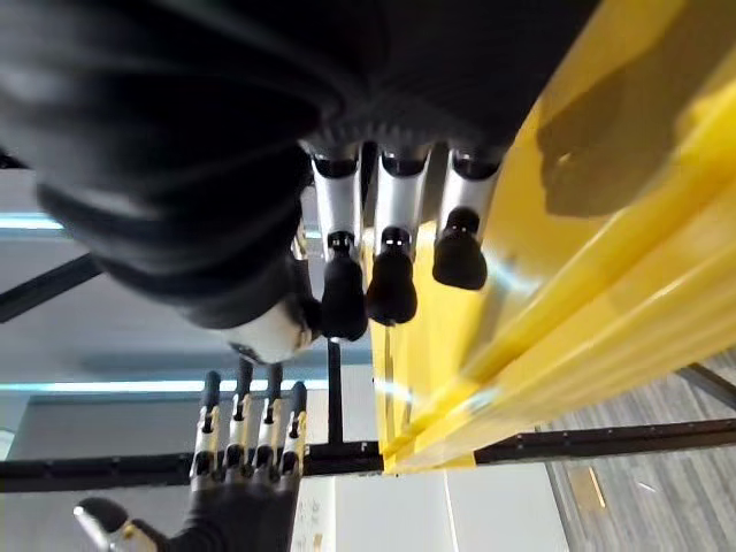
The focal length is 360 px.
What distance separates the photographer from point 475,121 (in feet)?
0.23

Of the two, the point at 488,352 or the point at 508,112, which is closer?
the point at 508,112

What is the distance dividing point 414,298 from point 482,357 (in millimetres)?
41

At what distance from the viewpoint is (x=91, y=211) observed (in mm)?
58

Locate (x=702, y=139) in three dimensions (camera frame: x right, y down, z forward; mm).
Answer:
(60, -26, 61)

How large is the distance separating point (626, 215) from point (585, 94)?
0.113 ft

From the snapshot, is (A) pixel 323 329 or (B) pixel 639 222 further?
(A) pixel 323 329

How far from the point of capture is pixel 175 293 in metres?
0.07

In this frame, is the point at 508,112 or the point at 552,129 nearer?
the point at 508,112

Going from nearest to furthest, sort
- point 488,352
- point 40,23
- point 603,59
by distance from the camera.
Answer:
point 40,23 → point 603,59 → point 488,352

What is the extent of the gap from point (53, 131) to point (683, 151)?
0.10 meters

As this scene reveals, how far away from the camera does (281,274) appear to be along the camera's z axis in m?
0.08

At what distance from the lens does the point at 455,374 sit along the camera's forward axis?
145mm

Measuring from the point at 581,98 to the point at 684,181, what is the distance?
0.04m

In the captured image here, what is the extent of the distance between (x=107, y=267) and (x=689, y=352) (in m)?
0.11

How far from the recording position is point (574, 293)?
9.1 centimetres

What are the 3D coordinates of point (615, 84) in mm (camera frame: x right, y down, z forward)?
(58, -46, 79)

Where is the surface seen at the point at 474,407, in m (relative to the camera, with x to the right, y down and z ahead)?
(0.043, 0.040, 0.126)

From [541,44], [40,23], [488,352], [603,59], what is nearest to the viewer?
[40,23]

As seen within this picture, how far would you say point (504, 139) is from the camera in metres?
0.07

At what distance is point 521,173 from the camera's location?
4.42 inches

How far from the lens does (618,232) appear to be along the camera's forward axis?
7.7 centimetres

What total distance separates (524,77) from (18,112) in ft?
0.26
